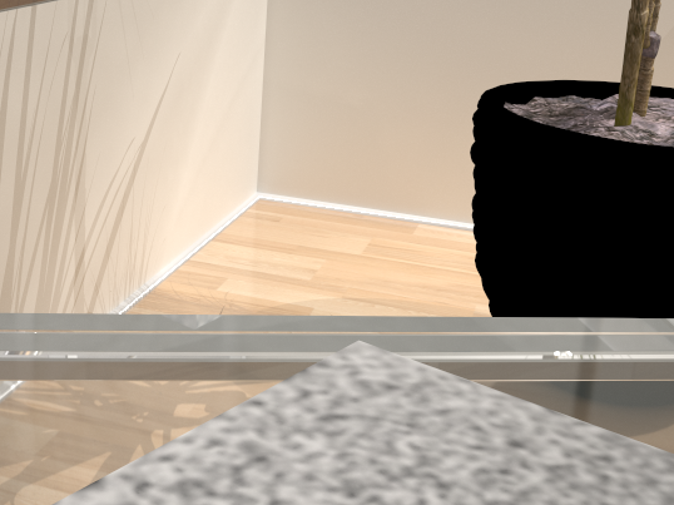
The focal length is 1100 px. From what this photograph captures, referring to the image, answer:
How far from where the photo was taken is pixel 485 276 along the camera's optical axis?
1.30 m

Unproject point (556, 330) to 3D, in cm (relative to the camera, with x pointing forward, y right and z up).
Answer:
(49, 9, -3)

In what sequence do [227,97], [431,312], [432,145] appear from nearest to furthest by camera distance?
[431,312], [227,97], [432,145]

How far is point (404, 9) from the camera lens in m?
1.83

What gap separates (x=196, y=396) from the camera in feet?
1.33

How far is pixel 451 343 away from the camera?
1.54 feet

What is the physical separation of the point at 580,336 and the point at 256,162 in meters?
1.51

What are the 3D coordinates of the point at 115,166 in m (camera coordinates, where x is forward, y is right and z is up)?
(1.38, -0.28, 0.11)

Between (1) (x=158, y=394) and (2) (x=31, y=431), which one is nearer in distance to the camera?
(2) (x=31, y=431)

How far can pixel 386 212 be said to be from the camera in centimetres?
195

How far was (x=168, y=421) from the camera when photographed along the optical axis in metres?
0.39

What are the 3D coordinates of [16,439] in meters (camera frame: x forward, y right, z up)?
(0.36, -0.11, -0.06)

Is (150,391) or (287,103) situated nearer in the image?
(150,391)

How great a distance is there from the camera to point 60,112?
47.5 inches

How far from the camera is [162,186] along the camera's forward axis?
1.54m

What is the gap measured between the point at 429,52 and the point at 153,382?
4.92 feet

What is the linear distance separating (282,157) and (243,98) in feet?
0.55

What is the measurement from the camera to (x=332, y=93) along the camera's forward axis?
1.91 metres

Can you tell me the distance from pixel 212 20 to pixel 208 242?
1.17 ft

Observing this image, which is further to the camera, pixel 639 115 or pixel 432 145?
pixel 432 145

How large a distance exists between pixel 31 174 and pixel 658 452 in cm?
105

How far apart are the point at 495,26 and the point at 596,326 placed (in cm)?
137

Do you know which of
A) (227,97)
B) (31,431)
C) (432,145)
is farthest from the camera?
(432,145)
